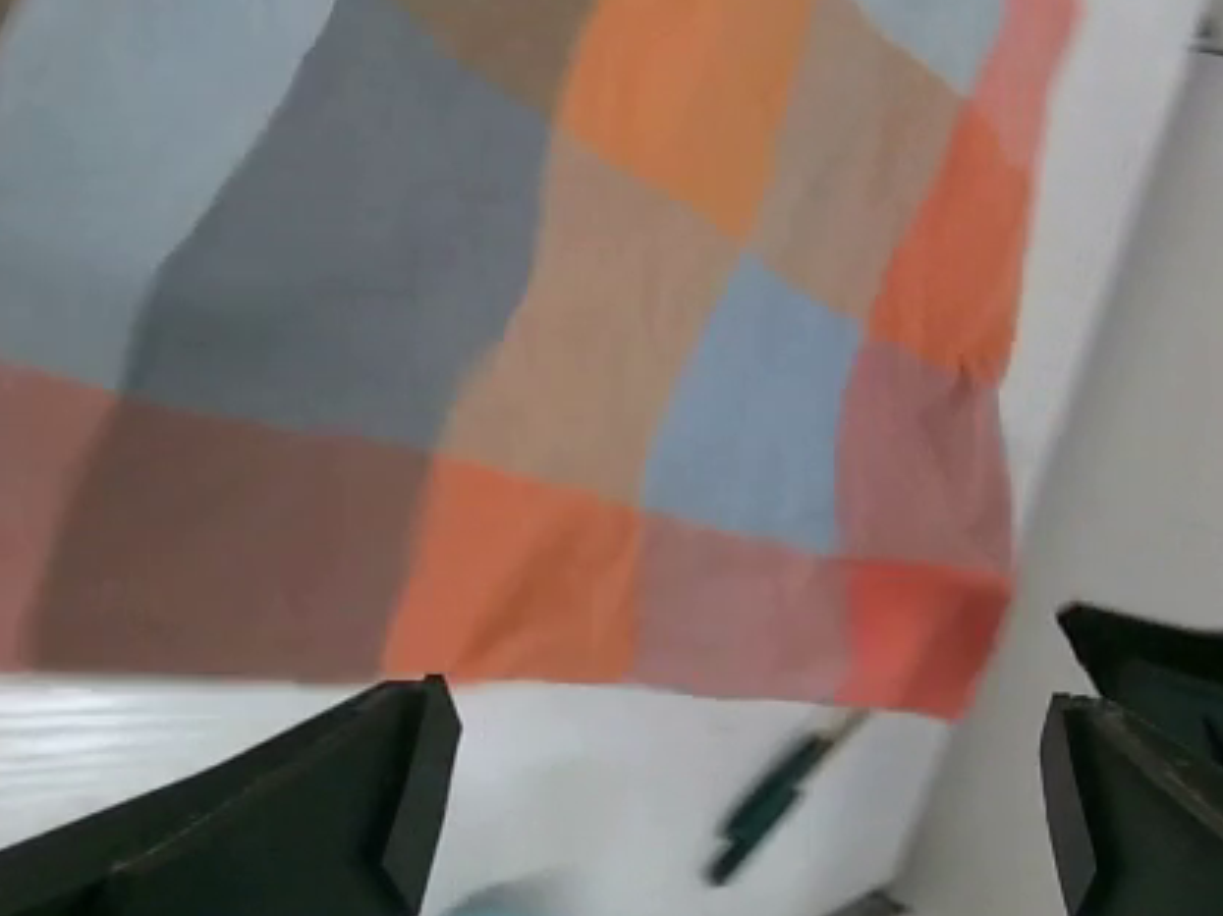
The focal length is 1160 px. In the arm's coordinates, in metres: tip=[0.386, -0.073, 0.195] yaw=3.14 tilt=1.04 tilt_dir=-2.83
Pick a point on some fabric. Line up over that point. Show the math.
Fabric: at (475, 275)
Going straight down, the gripper lands at: (16, 402)
Offset right in the picture ≈ 0.122 m
Offset up in the picture ≈ -0.013 m, after correcting for the viewing angle (in raw pixels, the point is above the landing spot)
Picture right, in the arm's axes = (cos(yaw), sin(yaw)) = (cos(3.14), sin(3.14)) = (-1.000, 0.002)
Picture up, in the arm's axes = (-sin(yaw), cos(yaw)) = (-0.002, -1.000)
Move = offset right × picture right + offset up × picture up = 0.122 × (-1.000, 0.002) + (-0.013) × (-0.002, -1.000) = (-0.122, 0.013) m
New position = tip + move = (0.386, -0.073) + (-0.122, 0.013) = (0.264, -0.060) m
Length of the move = √((-0.122)² + 0.013²) = 0.123 m
Lined up before moving (within 0.02 m)? 0.123 ≥ 0.02, so no
